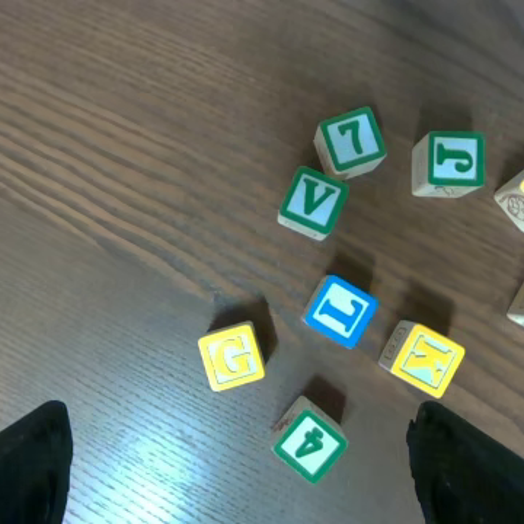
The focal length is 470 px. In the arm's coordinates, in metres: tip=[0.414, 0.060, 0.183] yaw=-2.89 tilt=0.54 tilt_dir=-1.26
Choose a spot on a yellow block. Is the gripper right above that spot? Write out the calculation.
Yellow block: pixel (230, 355)
Going straight down, the gripper lands at: (244, 350)
Gap right in the image ≈ -0.007 m
Gap up in the image ≈ -0.003 m
Image right, in the arm's axes = (cos(yaw), sin(yaw)) = (cos(-2.89), sin(-2.89)) = (-0.969, -0.249)
Image up, in the arm's axes = (-sin(yaw), cos(yaw)) = (0.249, -0.969)
Move = gap right × image right + gap up × image up = -0.007 × (-0.969, -0.249) + (-0.003) × (0.249, -0.969) = (0.006, 0.005) m
Target = tip + move = (0.414, 0.060) + (0.006, 0.005) = (0.420, 0.065) m
Distance to move = √(0.006² + 0.005²) = 0.008 m
Lined up (within 0.02 m)? 0.008 < 0.02, so yes
